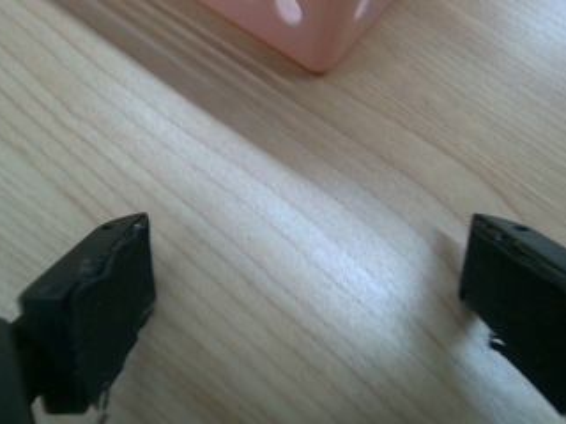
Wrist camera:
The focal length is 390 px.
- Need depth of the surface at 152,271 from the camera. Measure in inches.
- 4 in
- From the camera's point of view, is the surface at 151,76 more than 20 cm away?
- no
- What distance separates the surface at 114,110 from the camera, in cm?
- 12 cm
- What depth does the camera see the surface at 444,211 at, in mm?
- 109 mm
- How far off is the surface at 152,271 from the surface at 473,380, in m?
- 0.09 m
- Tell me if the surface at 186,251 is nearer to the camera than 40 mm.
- no
